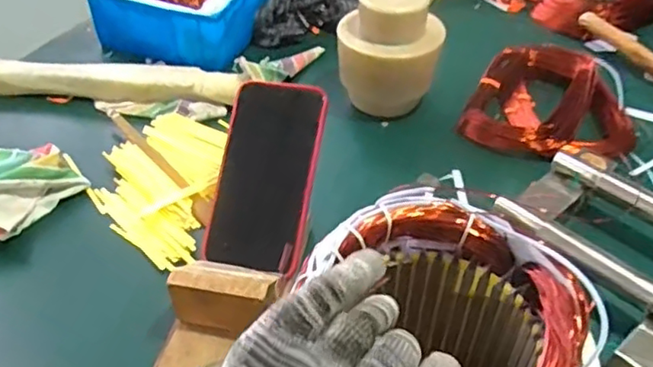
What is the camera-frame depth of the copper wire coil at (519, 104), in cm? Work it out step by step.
Edges: (456, 126), (634, 128)
Actual size across the line of sight ≈ 19.0 cm
Size in the image = √((634 − 456)² + (128 − 126)²) = 178 px
Focal length ≈ 610 px
Distance = focal length × actual size / size in the image = 610 × 19.0 / 178 = 65.1 cm
